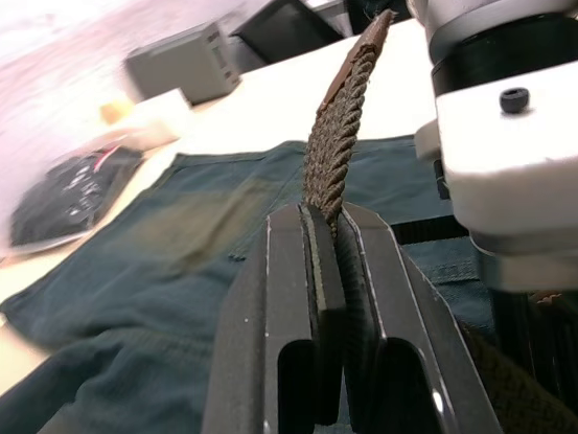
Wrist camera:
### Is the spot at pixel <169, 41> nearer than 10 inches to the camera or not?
no

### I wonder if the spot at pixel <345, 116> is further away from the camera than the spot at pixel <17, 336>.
no

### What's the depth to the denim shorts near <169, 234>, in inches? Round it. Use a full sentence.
In this image, the depth of the denim shorts near <169, 234> is roughly 16 inches.

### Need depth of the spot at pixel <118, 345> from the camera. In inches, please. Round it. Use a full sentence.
The spot at pixel <118, 345> has a depth from the camera of 11 inches.

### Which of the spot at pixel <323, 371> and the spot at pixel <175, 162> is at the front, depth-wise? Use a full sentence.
Between the spot at pixel <323, 371> and the spot at pixel <175, 162>, the one more in the foreground is the spot at pixel <323, 371>.

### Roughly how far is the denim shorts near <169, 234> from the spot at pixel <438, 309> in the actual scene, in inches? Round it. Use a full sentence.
The real-world distance between the denim shorts near <169, 234> and the spot at pixel <438, 309> is approximately 15 inches.

